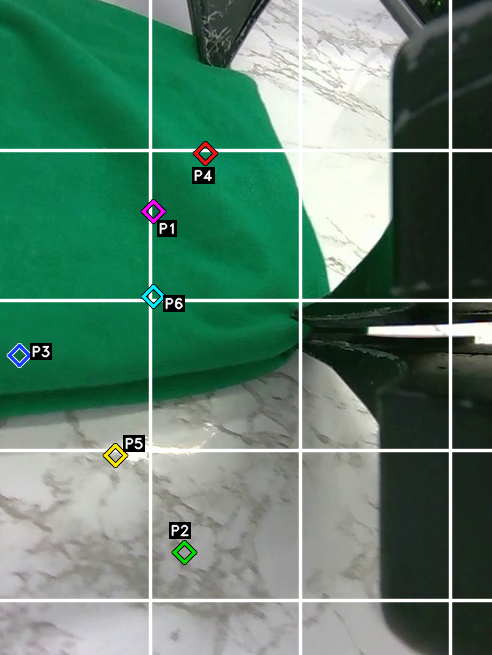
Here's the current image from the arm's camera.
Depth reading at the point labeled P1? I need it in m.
Its depth is about 0.16 metres.
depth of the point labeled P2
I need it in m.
0.10 metres from the camera.
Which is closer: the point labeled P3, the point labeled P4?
That would be the point labeled P3.
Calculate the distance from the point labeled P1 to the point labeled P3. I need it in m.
My estimate is 0.07 metres.
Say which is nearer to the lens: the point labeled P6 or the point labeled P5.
Pretty sure it's the point labeled P5.
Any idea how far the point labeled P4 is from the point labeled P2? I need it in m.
About 0.15 metres, straight-line.
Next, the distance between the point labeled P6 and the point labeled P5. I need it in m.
The distance is about 0.05 metres.
